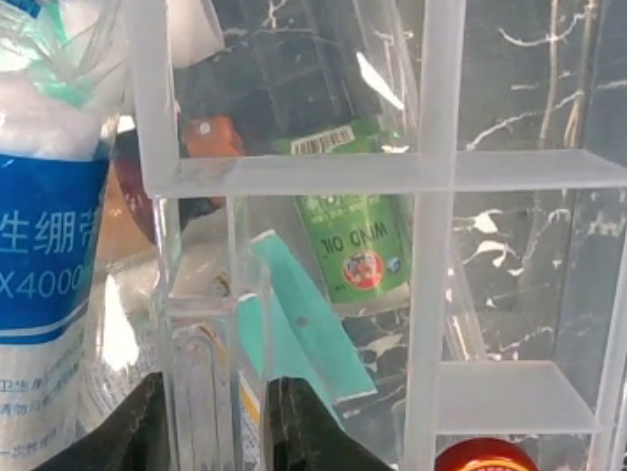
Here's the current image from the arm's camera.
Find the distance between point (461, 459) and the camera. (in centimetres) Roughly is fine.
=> 15 centimetres
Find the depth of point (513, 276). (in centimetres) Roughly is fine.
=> 26 centimetres
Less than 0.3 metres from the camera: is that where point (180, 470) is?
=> yep
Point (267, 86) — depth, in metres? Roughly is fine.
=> 0.24 metres
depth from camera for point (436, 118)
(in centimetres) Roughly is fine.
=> 13 centimetres
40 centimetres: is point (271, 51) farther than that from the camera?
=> nope
